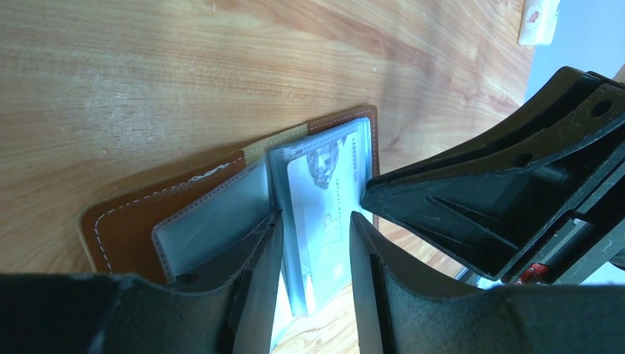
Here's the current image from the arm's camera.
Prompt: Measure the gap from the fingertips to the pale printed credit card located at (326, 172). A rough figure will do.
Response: approx 1 in

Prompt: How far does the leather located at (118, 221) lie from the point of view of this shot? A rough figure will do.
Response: 4 in, roughly.

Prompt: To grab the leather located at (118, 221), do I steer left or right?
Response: The leather located at (118, 221)? left.

